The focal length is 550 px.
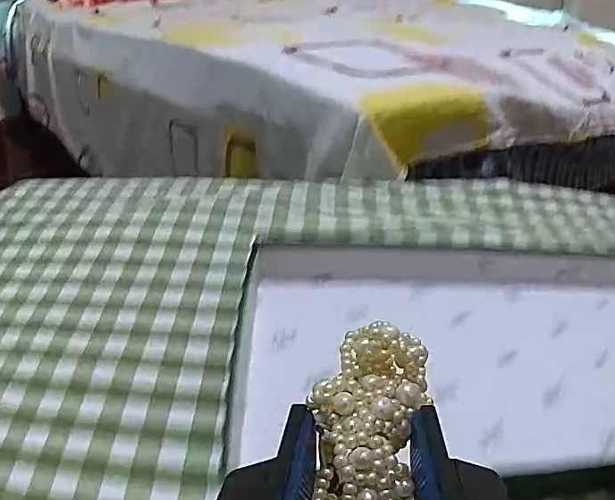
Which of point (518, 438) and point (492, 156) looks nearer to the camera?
point (518, 438)

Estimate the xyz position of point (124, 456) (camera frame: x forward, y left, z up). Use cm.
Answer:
(27.9, 10.4, -11.2)

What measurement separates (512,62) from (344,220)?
0.720m

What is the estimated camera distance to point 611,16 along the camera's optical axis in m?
1.505

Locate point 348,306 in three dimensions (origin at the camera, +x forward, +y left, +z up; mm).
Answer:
(397, -29, -41)

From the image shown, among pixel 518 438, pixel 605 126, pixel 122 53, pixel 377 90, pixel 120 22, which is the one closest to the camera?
pixel 518 438

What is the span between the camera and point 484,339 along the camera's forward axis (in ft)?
1.209

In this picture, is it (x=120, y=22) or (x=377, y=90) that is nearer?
(x=377, y=90)

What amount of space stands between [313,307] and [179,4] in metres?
1.522

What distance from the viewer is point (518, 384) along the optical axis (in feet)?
1.084

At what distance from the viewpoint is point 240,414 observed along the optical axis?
0.297 meters

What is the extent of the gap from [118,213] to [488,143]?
50.9 cm

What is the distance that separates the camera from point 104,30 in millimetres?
1191

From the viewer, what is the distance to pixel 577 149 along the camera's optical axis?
3.139ft

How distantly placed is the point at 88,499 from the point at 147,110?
2.880ft

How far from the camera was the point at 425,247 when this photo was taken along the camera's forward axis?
41.7 cm

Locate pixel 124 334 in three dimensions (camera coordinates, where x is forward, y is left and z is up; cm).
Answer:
(36.8, 12.9, -5.7)

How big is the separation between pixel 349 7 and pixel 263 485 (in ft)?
5.197

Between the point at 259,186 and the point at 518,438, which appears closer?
the point at 518,438

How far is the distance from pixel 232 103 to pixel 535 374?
1.958 feet

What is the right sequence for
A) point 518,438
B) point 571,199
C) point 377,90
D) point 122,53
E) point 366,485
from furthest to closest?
point 122,53, point 377,90, point 571,199, point 518,438, point 366,485

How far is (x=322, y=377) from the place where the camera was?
0.336 m

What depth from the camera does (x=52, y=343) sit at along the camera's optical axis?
0.356m
